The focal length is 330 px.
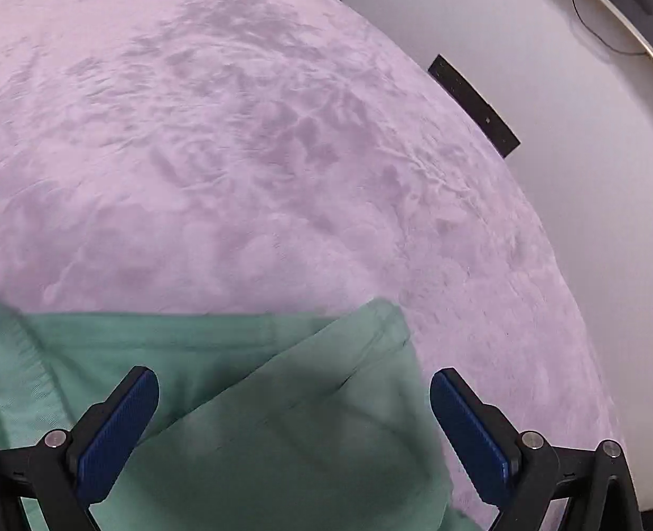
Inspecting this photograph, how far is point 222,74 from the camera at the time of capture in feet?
0.76

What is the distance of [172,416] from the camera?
127 millimetres

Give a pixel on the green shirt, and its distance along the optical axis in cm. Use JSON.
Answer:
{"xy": [268, 464], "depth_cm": 12.9}

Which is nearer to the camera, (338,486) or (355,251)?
(338,486)

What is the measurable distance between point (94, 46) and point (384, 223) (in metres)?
0.33

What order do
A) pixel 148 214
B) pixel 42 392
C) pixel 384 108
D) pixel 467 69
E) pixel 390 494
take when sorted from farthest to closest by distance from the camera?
pixel 467 69
pixel 384 108
pixel 148 214
pixel 390 494
pixel 42 392

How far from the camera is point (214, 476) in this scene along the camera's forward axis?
0.395 feet

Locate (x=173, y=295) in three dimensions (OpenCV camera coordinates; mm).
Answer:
(-80, 16, 157)

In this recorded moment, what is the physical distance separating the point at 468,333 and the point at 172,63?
0.32 m

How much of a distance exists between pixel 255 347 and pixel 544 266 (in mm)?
259

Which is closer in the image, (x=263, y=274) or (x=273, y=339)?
(x=273, y=339)

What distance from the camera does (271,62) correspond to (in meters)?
0.24

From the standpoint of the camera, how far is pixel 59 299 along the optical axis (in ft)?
0.43

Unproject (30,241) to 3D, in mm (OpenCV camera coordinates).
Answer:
(-165, -15, 127)

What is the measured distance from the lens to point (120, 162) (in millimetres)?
166

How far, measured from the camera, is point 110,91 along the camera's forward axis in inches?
7.49

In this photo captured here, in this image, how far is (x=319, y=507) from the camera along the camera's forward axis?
12.5 centimetres

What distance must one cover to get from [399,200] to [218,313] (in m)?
0.14

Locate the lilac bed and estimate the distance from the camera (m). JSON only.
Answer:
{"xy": [236, 152], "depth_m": 0.207}
